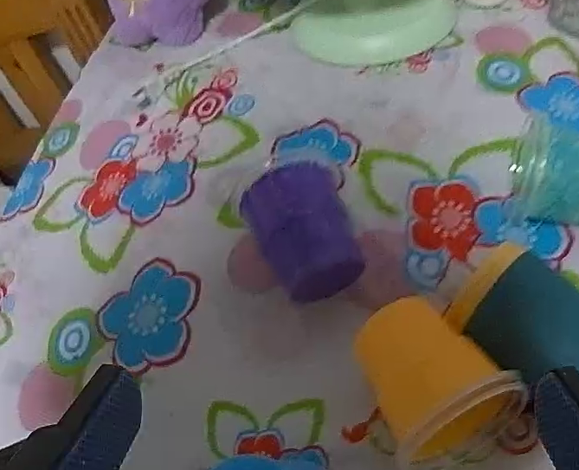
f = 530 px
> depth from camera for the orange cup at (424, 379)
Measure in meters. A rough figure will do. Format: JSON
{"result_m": 0.25}
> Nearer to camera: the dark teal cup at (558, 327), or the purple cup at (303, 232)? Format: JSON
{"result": "dark teal cup"}
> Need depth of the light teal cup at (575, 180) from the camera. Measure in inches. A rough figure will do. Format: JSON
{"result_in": 12}
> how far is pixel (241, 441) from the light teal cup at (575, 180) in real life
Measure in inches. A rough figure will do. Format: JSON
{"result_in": 10}
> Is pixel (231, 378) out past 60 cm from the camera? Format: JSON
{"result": false}
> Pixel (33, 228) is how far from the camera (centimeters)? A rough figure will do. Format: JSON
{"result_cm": 48}
